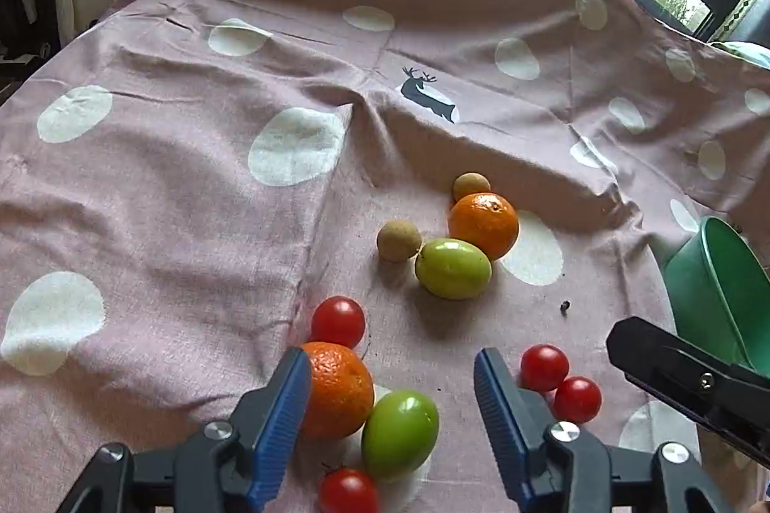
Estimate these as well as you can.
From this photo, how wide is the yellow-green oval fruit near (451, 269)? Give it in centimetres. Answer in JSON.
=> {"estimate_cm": 4.5}
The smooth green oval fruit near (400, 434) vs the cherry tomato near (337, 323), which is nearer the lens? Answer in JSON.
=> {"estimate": "smooth green oval fruit"}
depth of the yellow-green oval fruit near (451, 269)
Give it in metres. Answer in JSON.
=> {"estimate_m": 0.210}
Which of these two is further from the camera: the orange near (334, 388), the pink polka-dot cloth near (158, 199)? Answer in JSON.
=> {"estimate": "pink polka-dot cloth"}
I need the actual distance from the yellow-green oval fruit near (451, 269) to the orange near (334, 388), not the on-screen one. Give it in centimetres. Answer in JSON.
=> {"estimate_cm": 9.8}
